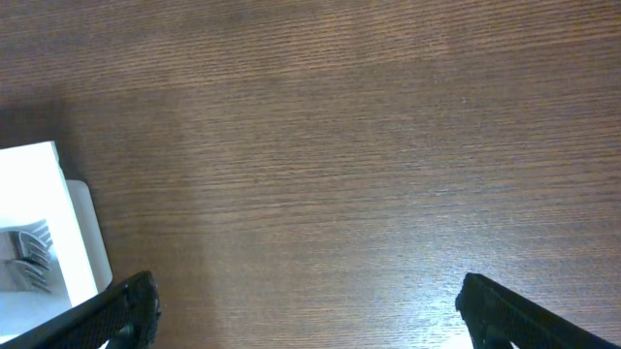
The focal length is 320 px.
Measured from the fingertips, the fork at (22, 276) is 25.7 centimeters away.
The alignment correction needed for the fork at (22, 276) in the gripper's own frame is 21.4 centimeters to the left and 9.6 centimeters down.
